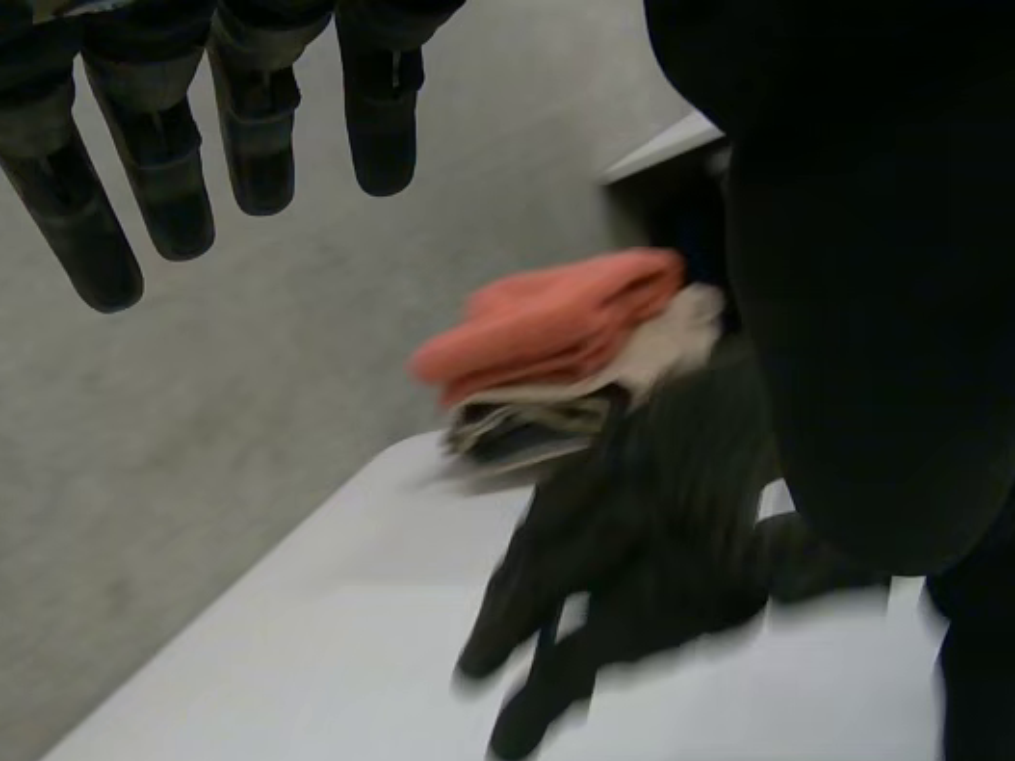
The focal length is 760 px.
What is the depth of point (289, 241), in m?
0.956
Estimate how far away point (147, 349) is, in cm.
78.6
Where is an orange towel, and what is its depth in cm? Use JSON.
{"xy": [546, 326], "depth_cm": 61.1}
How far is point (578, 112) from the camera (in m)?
1.628
